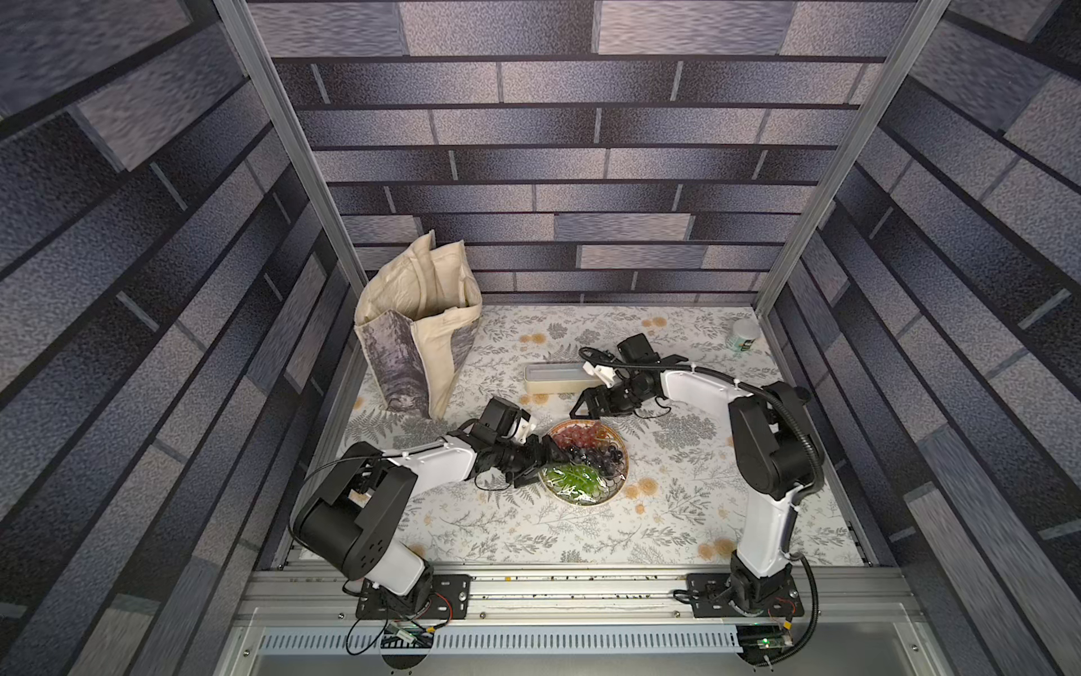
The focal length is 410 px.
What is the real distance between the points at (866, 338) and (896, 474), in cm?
27.3
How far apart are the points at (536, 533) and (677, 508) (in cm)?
30.0
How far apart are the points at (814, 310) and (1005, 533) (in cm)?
56.4
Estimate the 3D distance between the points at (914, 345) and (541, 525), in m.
0.785
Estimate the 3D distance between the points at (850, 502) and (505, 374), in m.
0.852
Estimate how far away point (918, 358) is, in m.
0.740
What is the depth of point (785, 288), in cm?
118.1
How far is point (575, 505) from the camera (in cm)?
82.5
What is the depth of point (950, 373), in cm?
68.2
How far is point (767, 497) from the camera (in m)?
0.533
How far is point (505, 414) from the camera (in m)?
0.750
